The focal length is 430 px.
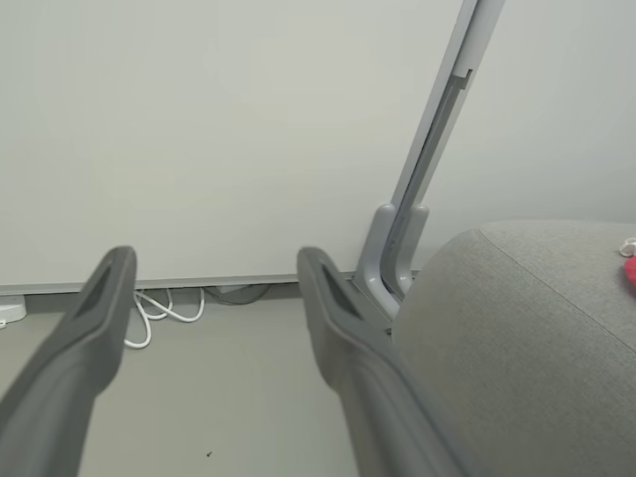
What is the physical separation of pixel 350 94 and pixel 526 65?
1.106 feet

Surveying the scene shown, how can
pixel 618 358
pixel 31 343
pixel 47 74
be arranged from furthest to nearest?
pixel 31 343 > pixel 47 74 > pixel 618 358

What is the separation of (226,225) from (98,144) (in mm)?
257

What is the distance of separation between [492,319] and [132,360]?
0.525 meters

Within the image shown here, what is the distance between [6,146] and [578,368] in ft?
2.357

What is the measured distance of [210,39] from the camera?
569mm

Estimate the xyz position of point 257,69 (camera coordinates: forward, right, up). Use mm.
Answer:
(621, -88, 250)

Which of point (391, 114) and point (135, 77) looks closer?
point (135, 77)

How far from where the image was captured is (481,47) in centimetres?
76.4

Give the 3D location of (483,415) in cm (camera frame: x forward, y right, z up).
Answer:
(53.8, 18.6, -20.4)

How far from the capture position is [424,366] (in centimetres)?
63.2

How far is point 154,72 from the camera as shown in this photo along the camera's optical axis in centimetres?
55.9

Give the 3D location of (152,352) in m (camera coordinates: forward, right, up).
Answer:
(0.695, -0.278, -0.195)

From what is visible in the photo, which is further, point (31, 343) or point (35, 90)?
point (31, 343)

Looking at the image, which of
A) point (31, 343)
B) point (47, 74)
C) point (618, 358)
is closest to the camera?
point (618, 358)

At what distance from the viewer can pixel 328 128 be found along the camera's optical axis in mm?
726

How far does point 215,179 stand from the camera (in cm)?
68.6

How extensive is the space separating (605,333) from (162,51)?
0.596 metres

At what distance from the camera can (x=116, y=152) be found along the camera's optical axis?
59.2 cm

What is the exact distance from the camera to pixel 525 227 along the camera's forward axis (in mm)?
621

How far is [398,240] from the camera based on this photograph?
3.051ft

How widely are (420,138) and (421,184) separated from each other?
0.096 metres

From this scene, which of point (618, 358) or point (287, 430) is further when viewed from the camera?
point (287, 430)
